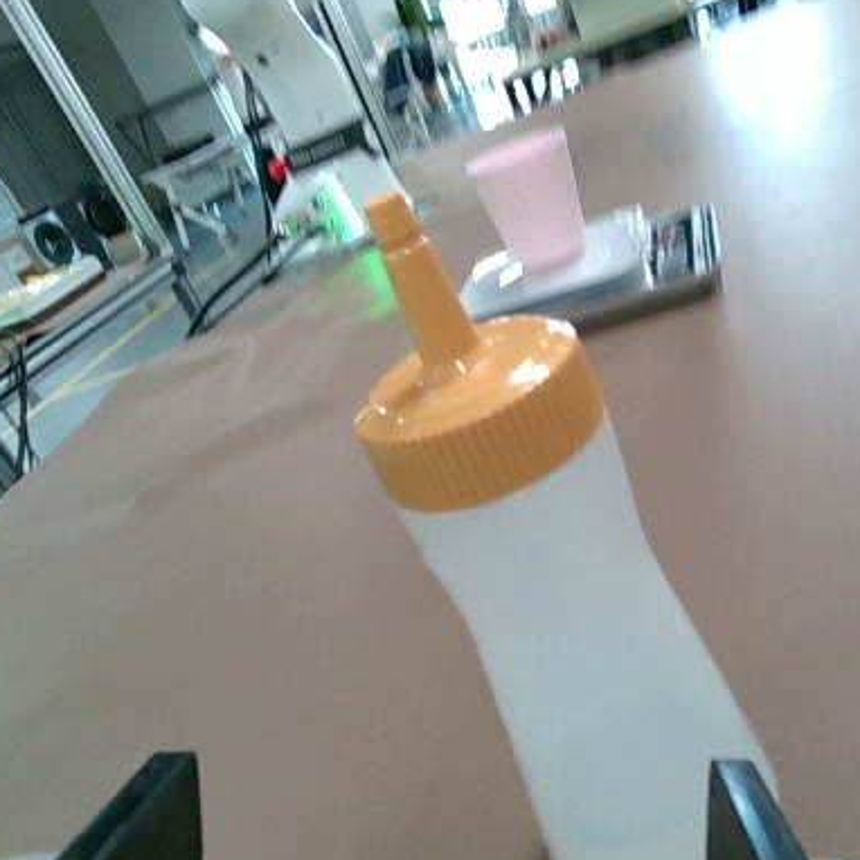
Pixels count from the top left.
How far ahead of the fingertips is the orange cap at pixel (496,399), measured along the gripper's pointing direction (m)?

0.015m

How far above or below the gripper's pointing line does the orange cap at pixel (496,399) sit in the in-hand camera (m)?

Up: 0.070m

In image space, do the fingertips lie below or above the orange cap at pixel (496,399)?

Below

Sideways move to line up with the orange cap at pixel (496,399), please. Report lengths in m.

Right: 0.007m

